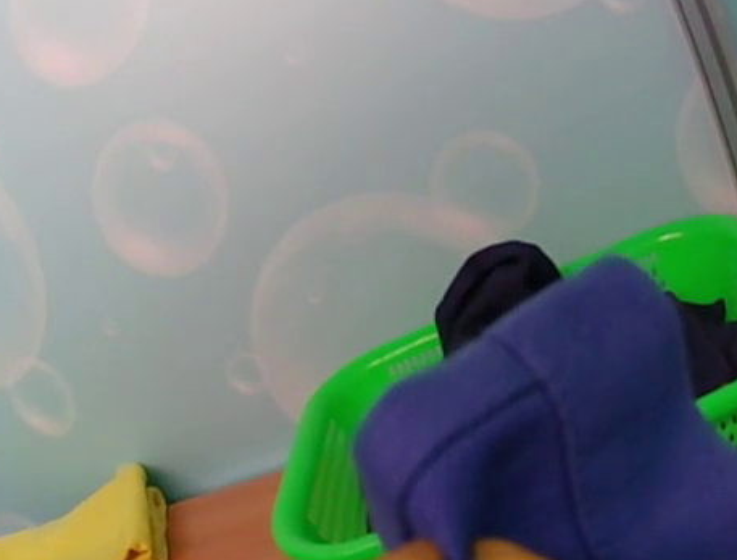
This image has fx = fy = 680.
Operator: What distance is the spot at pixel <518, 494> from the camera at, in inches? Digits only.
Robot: 3.7
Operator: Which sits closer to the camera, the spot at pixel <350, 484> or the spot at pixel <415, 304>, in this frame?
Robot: spot at pixel <350, 484>
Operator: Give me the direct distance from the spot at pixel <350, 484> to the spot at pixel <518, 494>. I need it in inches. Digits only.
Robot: 16.7
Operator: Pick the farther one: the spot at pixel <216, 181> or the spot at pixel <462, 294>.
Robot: spot at pixel <216, 181>
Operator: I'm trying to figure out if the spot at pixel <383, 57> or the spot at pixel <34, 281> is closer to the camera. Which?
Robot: spot at pixel <383, 57>
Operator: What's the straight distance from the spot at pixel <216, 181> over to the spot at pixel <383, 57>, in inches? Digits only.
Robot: 7.8
